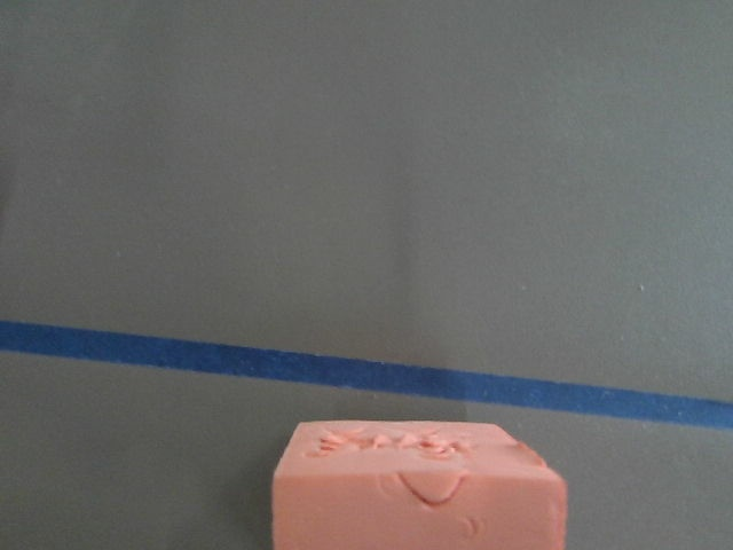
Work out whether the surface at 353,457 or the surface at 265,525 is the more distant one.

surface at 265,525

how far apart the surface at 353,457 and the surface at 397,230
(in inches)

3

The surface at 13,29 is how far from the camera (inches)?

7

